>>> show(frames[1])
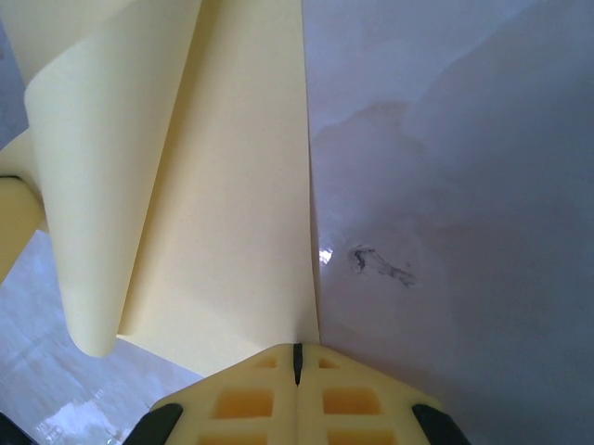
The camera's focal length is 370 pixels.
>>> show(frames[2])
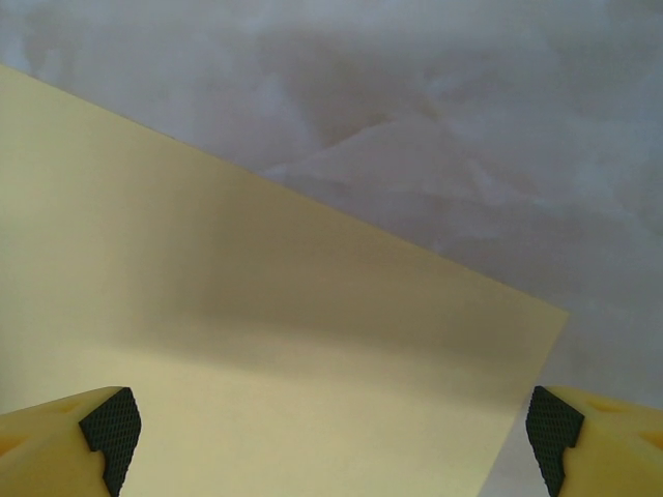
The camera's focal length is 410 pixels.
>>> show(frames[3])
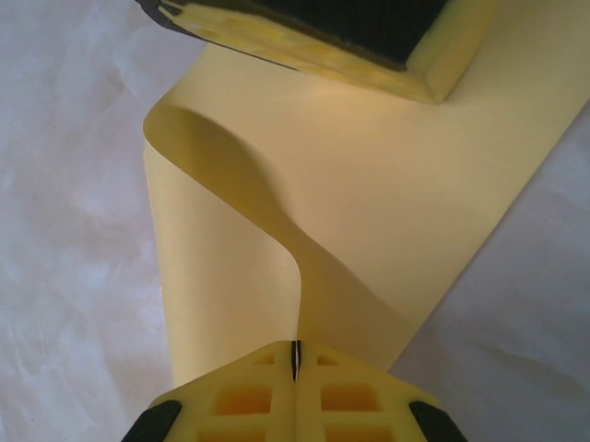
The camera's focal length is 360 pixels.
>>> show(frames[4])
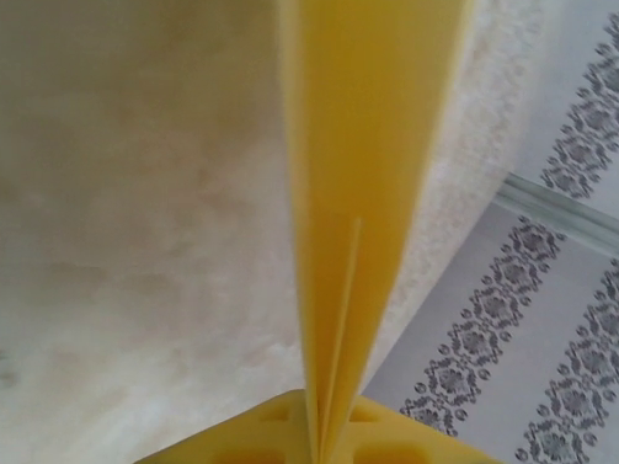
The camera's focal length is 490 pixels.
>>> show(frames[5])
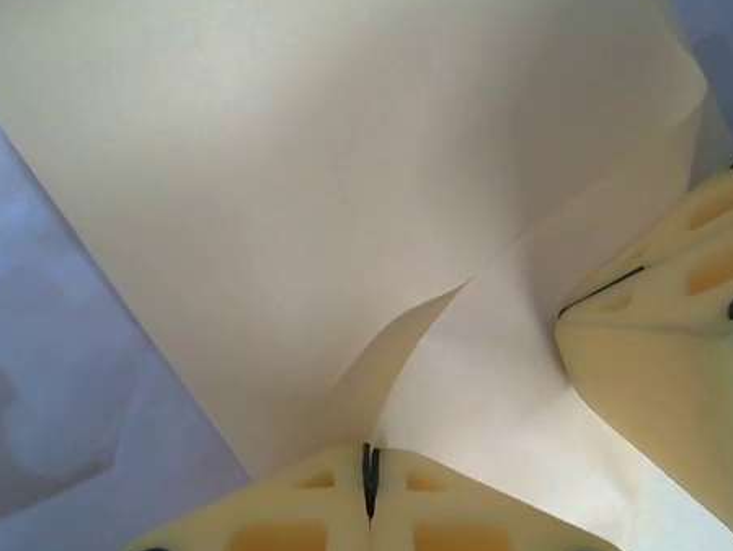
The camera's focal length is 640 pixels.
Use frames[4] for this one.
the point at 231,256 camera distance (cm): 17.1
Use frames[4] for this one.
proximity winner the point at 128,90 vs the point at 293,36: point at 128,90
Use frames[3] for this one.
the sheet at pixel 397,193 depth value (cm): 9.4
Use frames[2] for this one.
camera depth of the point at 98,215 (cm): 12.2
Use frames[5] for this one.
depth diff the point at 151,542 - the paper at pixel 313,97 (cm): -2.4
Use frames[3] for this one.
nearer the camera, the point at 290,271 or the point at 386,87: point at 386,87
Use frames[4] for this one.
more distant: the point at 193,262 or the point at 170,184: point at 193,262
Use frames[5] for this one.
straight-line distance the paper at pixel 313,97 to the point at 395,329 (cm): 3.6
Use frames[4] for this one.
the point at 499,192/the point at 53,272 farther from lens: point at 499,192
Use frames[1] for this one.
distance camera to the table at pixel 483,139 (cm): 5.6
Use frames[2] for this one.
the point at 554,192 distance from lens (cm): 10.4
